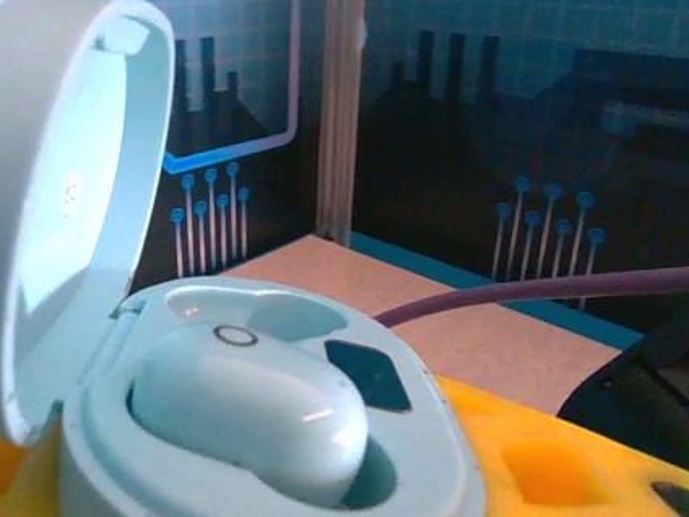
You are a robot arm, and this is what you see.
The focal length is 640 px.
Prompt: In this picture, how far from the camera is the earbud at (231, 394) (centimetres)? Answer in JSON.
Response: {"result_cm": 5.4}

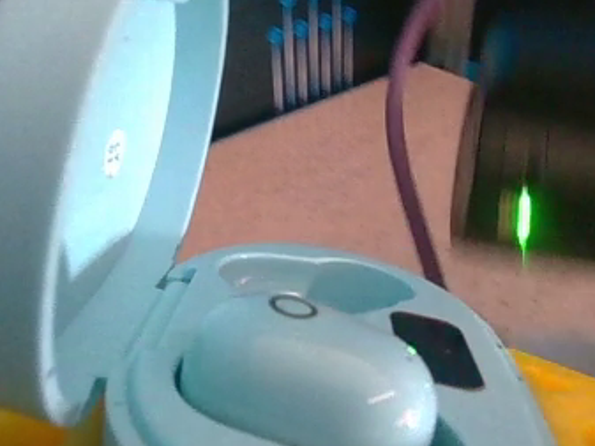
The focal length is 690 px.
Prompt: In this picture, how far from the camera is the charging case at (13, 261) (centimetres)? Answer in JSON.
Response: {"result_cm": 4.6}

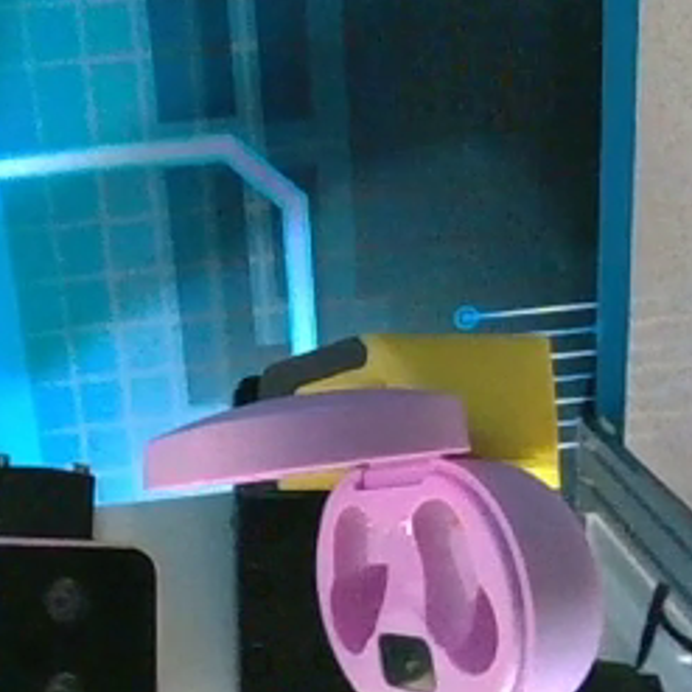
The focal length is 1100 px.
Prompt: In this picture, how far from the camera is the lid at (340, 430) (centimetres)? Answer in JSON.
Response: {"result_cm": 14.3}

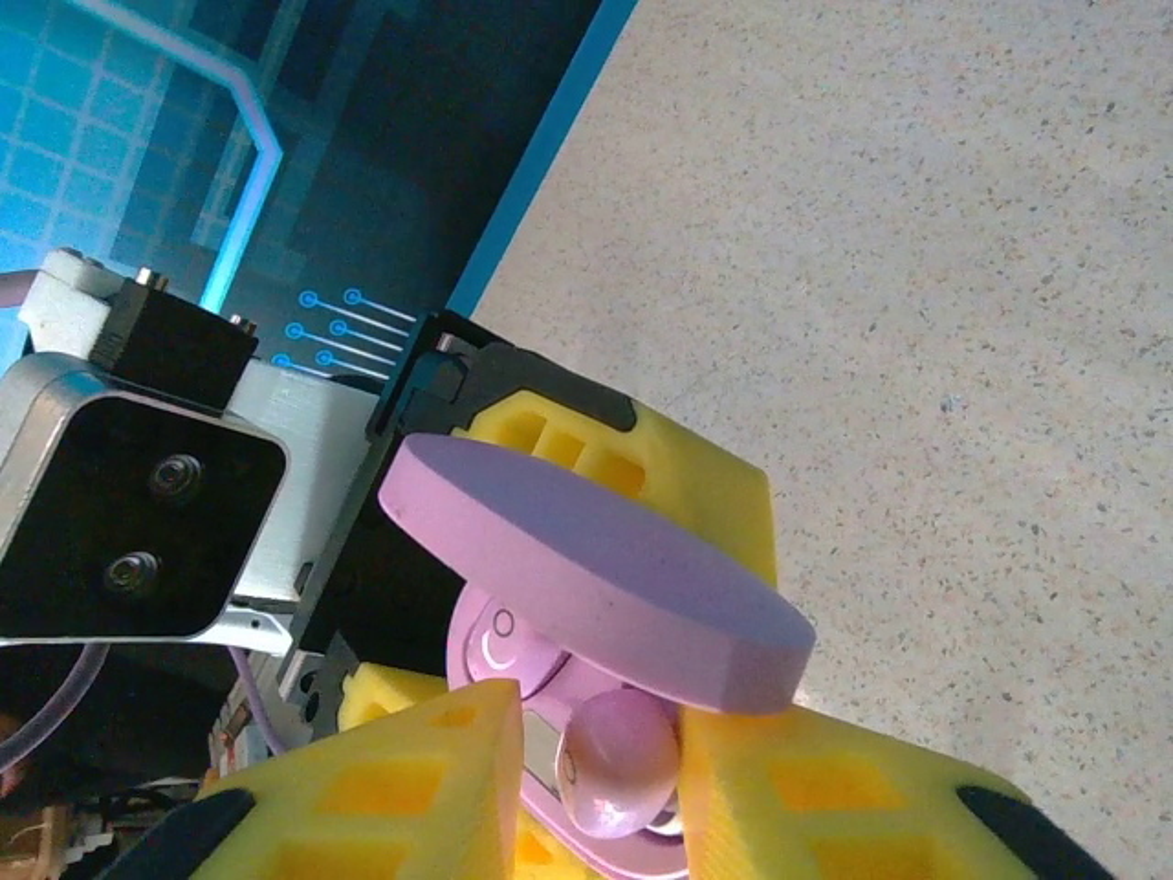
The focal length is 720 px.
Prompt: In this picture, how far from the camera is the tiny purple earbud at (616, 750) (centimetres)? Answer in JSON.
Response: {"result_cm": 8.5}

